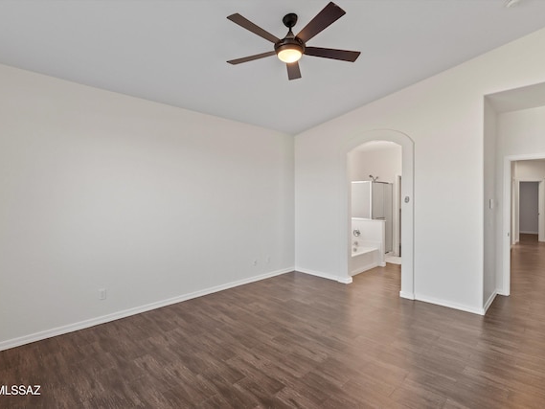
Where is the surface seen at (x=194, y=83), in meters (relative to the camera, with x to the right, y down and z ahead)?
(-1.01, -1.56, 3.61)

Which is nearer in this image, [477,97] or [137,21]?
[137,21]

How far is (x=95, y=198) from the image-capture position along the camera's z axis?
3454mm

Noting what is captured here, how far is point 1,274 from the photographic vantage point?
2860mm

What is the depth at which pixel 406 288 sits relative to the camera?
443cm

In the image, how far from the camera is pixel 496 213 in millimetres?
4556

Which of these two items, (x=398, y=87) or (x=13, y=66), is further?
(x=398, y=87)

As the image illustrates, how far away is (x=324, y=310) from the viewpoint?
392cm

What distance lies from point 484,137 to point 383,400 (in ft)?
11.4

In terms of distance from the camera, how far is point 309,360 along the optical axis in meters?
2.70

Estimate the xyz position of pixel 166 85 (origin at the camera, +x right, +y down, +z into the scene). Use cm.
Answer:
(-137, -153, 357)

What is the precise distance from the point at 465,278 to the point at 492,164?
1779 millimetres

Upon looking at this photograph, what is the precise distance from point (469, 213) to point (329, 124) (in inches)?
109

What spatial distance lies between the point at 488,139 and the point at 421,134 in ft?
2.80

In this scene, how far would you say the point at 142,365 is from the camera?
262 centimetres

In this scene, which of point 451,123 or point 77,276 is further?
point 451,123

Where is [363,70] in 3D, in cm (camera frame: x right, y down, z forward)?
(119, -177, 374)

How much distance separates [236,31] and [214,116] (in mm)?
2072

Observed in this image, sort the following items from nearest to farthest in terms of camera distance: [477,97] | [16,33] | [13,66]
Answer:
[16,33] → [13,66] → [477,97]

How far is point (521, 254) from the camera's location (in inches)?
296

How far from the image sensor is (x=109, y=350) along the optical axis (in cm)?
289

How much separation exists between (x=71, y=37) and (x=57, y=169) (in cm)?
145

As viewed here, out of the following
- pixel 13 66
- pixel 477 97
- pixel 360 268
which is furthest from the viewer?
pixel 360 268
